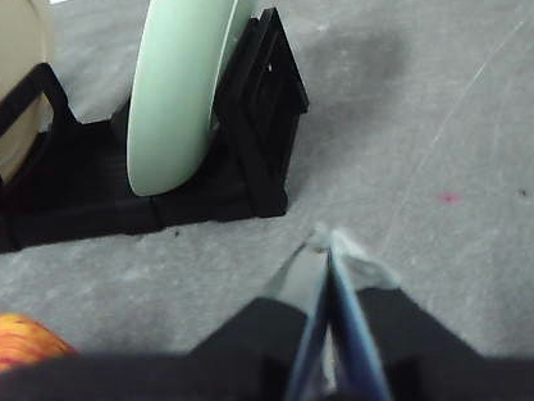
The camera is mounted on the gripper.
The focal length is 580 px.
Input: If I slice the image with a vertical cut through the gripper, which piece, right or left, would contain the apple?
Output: left
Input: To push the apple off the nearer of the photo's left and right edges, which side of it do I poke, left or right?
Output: right
